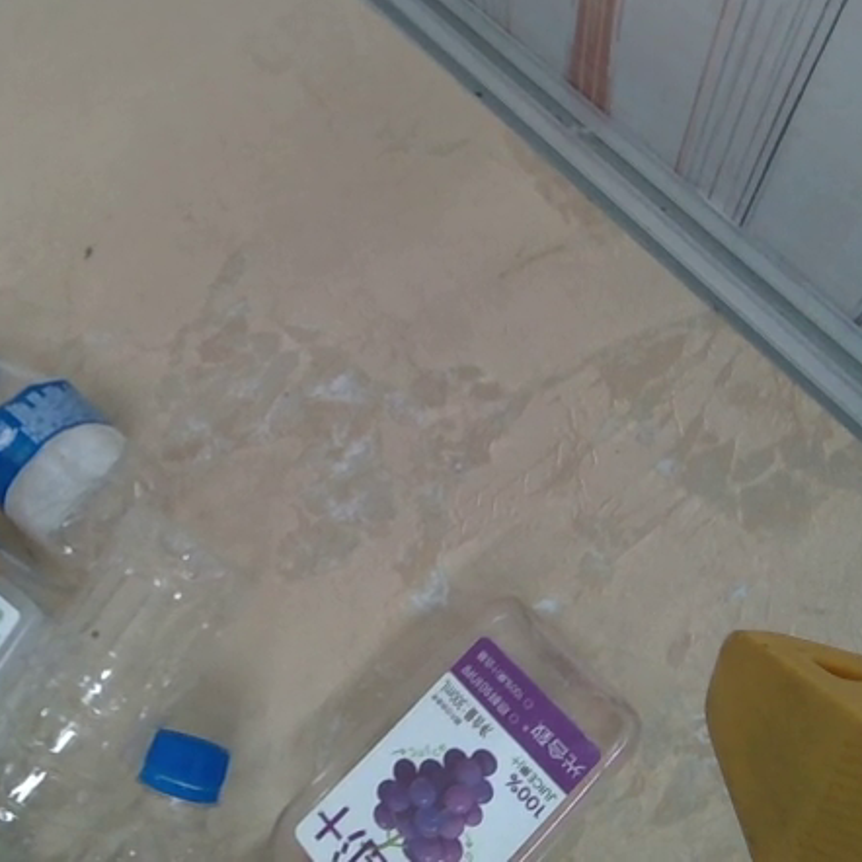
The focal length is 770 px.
- If the photo were a map with north at the top, would the blue cap near (x=184, y=765) be north of the blue label near (x=2, y=437)?
= no
- Which gripper side, left or right, should face the purple label near (x=513, y=701) for a sideways push, as the camera sees it?
= right
- Pushing the purple label near (x=513, y=701) over toward the blue label near (x=2, y=437): left or right, camera view?
= left
- If the gripper moved left, as seen from its wrist camera, would that carry it toward the blue label near (x=2, y=437)?
= yes
- Suppose the arm on whichever side of the frame is closer handles the blue cap near (x=184, y=765). Is that the right-side arm?
= no
- Suppose the image is mirrored top-to-bottom; is the blue cap near (x=184, y=765) then positioned lower in it than the blue label near (x=2, y=437)?
= no
